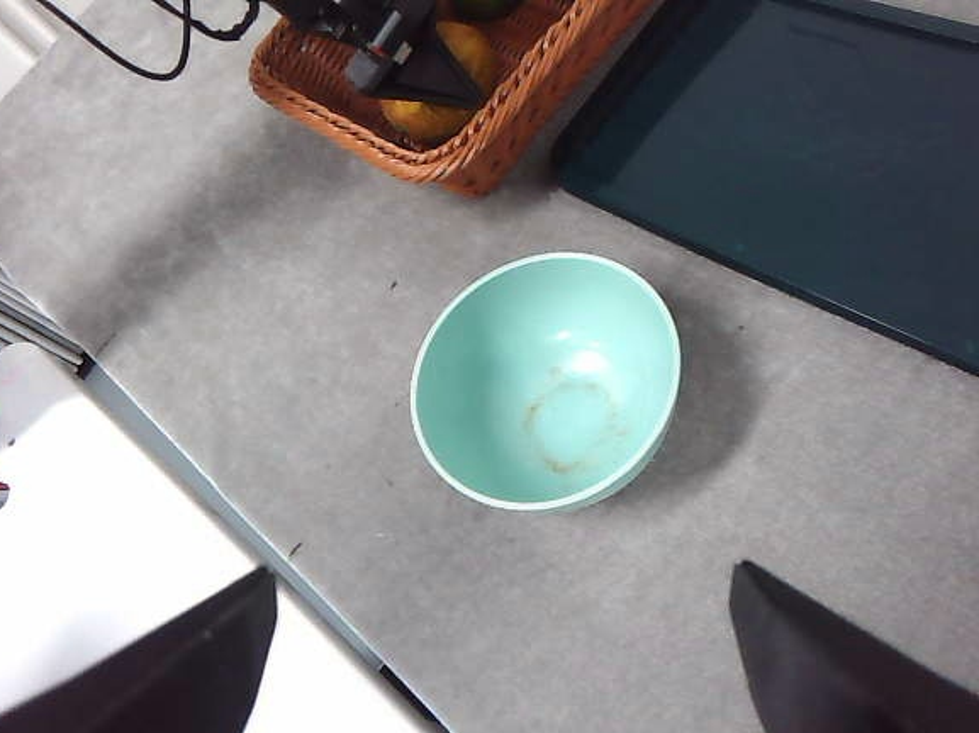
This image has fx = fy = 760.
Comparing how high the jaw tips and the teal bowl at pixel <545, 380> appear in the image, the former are lower.
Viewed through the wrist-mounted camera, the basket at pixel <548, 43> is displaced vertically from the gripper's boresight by 10.2 centimeters up.
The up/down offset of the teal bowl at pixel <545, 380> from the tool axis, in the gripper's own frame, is 5.5 centimeters down.
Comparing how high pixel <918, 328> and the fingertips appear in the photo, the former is higher.
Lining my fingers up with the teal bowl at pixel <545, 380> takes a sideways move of 2.1 centimeters right.
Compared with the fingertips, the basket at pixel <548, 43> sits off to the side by 2.3 centimeters right.
